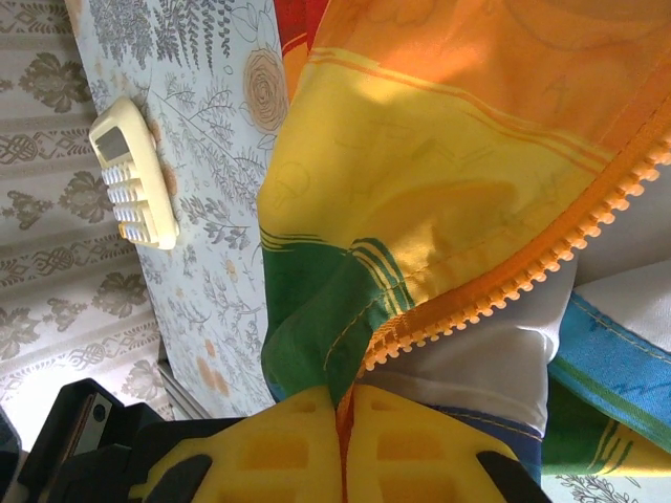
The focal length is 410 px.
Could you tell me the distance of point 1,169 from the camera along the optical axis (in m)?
0.474

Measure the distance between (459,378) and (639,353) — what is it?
0.143ft

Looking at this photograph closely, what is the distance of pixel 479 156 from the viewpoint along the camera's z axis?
102 millimetres

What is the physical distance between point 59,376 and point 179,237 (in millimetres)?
339

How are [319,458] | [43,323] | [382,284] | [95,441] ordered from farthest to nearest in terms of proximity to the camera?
[43,323], [95,441], [382,284], [319,458]

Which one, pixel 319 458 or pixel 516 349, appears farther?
pixel 516 349

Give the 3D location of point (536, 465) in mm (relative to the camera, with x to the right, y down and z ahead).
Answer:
(45, 48, 91)

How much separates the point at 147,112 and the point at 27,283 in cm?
32.5

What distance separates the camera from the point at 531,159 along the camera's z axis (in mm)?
95

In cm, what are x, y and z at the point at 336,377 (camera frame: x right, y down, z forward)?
(-0.1, 2.7, 8.6)

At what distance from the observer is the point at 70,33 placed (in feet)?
1.629

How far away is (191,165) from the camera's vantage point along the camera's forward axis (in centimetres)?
29.9

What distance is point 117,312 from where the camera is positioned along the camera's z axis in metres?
0.577

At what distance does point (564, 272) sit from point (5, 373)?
635 mm

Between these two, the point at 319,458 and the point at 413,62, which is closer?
the point at 319,458

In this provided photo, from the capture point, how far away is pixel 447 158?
106 mm

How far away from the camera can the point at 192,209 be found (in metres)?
0.322
